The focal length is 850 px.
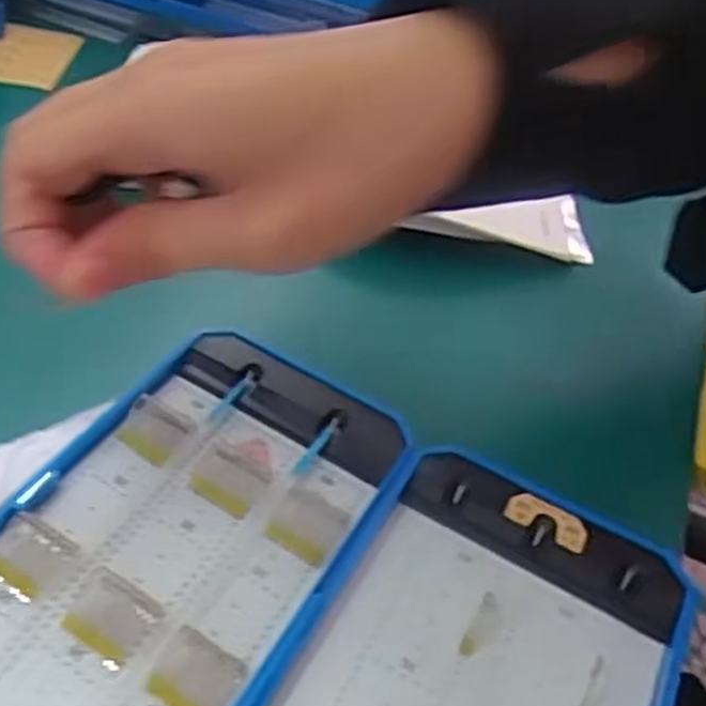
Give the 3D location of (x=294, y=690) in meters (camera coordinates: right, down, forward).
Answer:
(-0.017, 0.087, 0.227)

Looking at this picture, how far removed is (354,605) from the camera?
25.3 cm

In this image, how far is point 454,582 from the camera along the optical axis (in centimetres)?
26.8

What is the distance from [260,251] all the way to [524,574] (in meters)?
0.135

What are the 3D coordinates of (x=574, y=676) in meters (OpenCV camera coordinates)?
(0.057, 0.087, 0.254)

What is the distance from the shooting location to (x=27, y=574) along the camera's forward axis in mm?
229

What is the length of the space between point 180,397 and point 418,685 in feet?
0.392

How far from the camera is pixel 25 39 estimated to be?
50.8 centimetres

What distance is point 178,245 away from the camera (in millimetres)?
209

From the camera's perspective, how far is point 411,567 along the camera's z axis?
26.8cm

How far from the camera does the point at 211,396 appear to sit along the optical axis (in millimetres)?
299

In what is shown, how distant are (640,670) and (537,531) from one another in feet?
0.149

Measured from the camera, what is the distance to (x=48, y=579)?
23.1 centimetres

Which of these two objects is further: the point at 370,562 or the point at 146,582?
the point at 370,562

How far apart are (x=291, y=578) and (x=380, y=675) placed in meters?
0.036

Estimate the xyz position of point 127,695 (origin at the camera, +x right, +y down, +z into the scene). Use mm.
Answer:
(-58, 86, 214)

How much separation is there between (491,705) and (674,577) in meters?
0.075

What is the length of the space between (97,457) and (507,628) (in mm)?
131

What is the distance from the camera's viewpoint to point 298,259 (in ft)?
0.681
